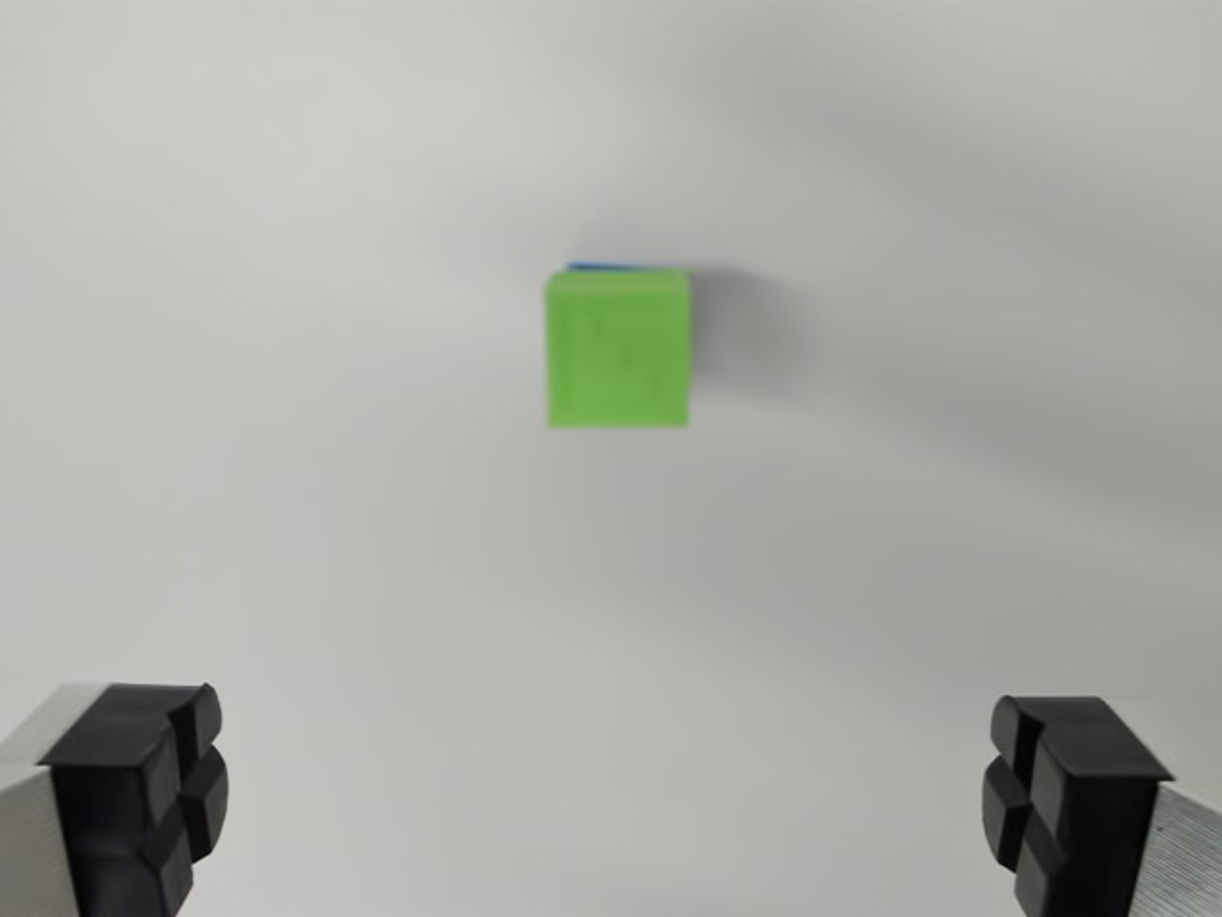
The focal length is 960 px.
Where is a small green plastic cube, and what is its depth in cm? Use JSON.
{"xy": [617, 323], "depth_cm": 35.6}
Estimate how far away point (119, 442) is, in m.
0.476
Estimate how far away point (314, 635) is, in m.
0.506
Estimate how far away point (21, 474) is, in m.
0.481
